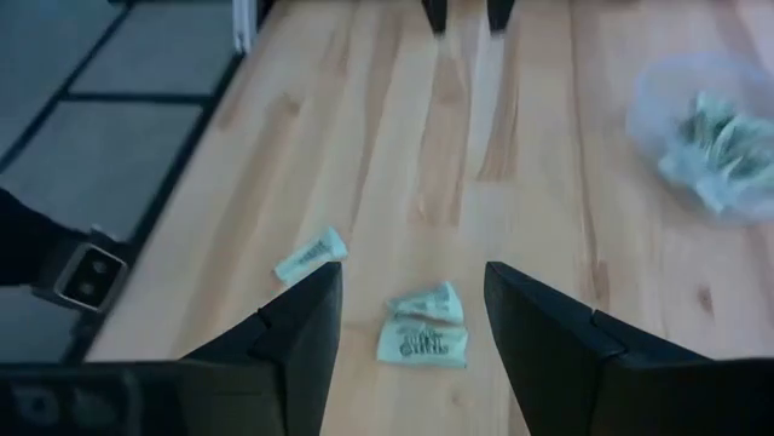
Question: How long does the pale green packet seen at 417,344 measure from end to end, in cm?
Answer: Approximately 6.0 cm.

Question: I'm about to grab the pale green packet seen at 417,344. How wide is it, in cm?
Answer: Approximately 2.9 cm.

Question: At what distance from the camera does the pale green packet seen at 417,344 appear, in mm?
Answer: Approximately 274 mm.

